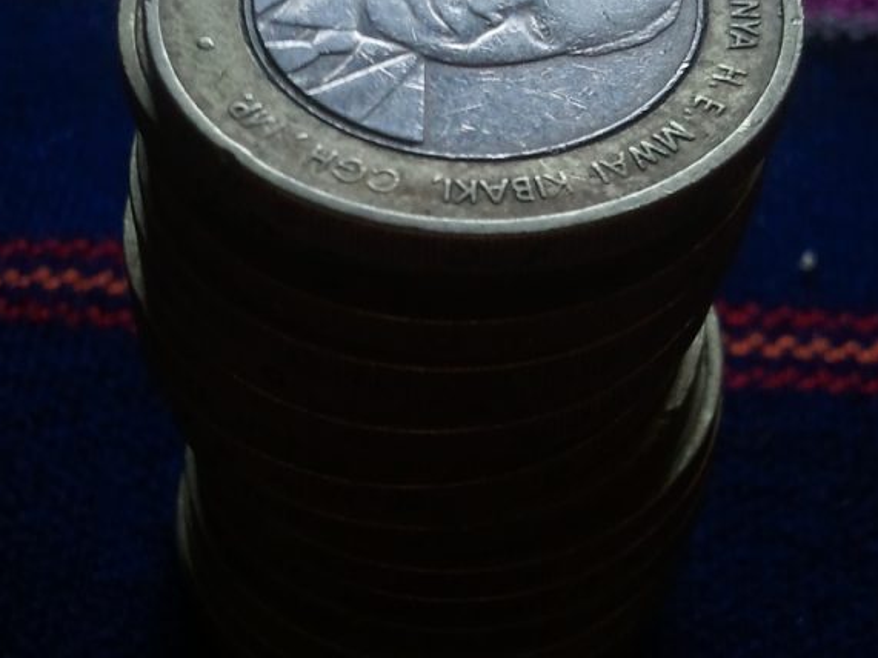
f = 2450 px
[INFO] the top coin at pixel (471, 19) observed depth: 10.3 centimetres
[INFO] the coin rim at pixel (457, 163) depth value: 9.9 centimetres
